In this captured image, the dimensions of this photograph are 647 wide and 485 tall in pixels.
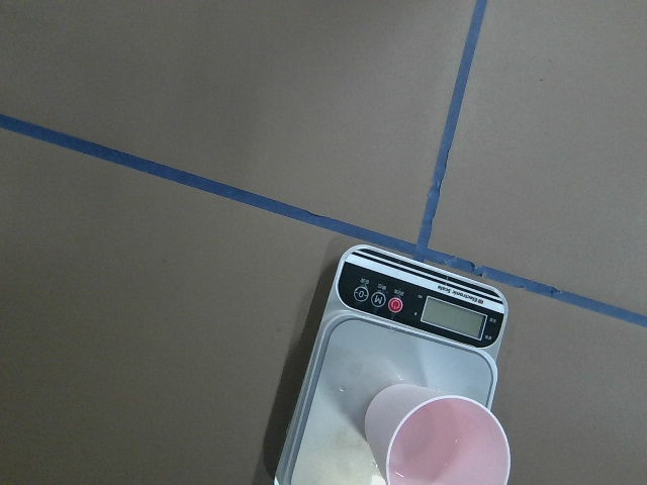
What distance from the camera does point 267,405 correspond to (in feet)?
1.220

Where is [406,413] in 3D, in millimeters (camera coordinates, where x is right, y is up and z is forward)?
(49, -100, 279)

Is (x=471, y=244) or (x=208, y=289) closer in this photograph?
(x=208, y=289)

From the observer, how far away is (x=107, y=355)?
1.165 feet

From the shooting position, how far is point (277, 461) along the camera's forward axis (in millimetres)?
370

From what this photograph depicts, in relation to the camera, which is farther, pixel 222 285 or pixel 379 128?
pixel 379 128

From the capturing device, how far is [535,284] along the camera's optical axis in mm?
417

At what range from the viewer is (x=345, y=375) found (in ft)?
1.159

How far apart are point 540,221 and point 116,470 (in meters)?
0.403

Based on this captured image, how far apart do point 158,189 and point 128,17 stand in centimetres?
14.0

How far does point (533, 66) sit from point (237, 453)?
0.421 meters

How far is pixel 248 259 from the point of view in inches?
14.84

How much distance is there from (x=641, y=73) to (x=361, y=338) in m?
0.375

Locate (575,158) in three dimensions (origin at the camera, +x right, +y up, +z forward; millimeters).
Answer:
(231, 80, 431)

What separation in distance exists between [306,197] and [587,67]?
0.295 metres

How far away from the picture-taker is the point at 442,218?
0.406 m

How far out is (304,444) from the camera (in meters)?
0.346

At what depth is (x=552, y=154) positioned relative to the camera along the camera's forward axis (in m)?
0.427

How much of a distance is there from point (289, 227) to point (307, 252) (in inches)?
0.98

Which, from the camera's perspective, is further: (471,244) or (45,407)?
(471,244)

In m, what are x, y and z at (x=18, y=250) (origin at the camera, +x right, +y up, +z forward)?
(-0.228, -0.004, 0.350)
